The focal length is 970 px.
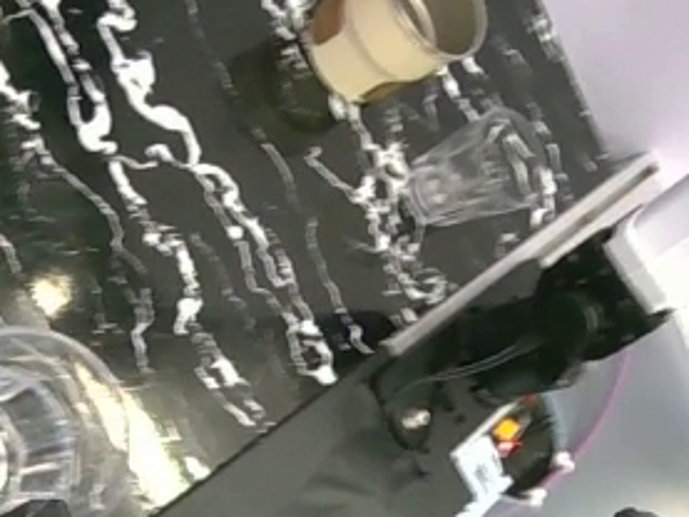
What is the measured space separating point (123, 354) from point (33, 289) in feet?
0.176

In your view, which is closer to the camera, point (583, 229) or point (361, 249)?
point (361, 249)

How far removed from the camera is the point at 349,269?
60.1 centimetres

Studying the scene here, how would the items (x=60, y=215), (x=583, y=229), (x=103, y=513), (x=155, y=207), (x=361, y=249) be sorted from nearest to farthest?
(x=103, y=513) → (x=60, y=215) → (x=155, y=207) → (x=361, y=249) → (x=583, y=229)

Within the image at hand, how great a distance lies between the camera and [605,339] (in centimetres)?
54.0

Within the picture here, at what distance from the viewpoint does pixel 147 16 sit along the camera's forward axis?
55.2 cm

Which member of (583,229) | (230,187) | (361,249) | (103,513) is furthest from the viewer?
(583,229)

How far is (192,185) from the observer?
54.0 cm

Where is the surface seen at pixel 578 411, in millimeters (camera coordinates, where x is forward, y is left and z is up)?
(708, -173, -113)

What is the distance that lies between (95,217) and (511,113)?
1.201 ft

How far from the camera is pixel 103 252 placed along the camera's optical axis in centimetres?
49.3

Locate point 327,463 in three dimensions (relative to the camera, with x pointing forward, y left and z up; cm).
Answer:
(54.6, 1.0, -11.8)

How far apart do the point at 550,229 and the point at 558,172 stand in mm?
51

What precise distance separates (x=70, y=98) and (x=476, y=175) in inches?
11.96

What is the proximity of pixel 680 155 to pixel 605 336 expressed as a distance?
36.9cm

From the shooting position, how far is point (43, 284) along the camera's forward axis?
1.533 feet

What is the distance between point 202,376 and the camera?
511 millimetres

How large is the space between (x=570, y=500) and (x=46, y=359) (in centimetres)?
39.7

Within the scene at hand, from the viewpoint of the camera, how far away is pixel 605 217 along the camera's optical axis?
0.801 metres

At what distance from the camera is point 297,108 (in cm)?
60.7

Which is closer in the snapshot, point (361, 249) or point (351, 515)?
point (351, 515)

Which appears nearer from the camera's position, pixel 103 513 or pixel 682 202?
pixel 103 513

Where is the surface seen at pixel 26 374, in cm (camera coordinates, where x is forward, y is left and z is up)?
(44.0, 14.6, -5.3)
